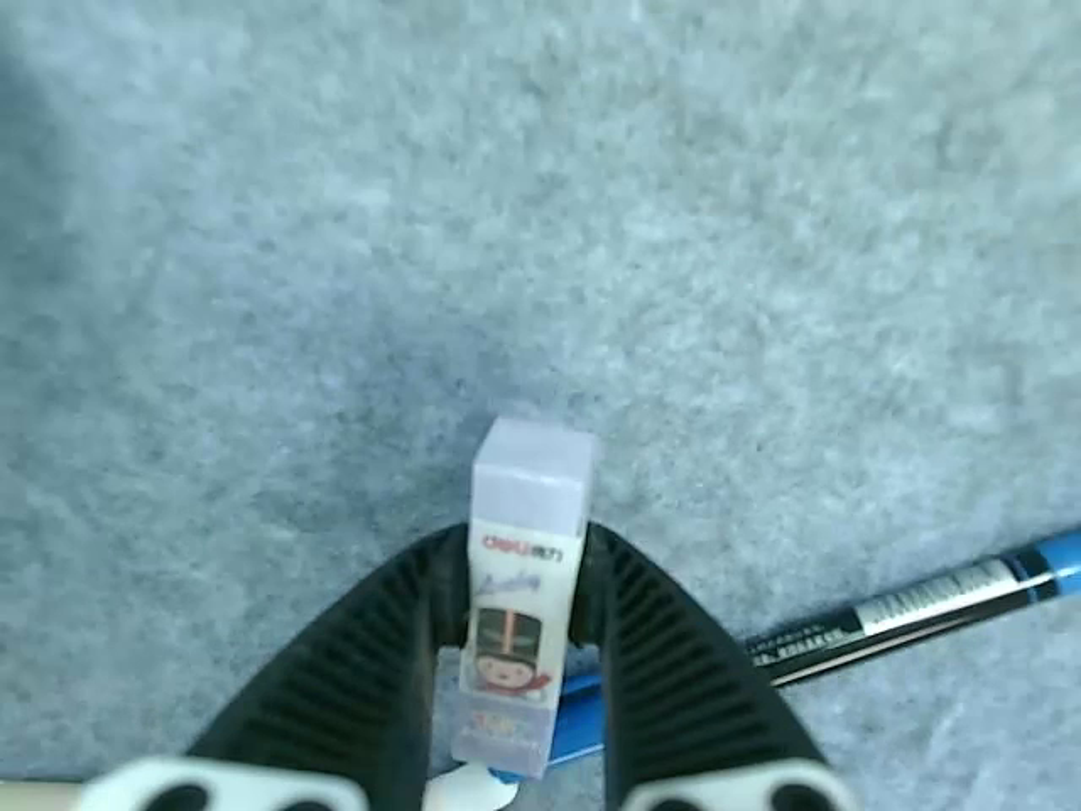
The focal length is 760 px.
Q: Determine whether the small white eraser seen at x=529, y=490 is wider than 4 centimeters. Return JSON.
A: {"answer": false}
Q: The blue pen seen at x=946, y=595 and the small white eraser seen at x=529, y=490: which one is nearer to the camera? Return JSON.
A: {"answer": "small white eraser"}
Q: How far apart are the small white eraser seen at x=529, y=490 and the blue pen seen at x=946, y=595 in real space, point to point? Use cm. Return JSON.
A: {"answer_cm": 8.5}
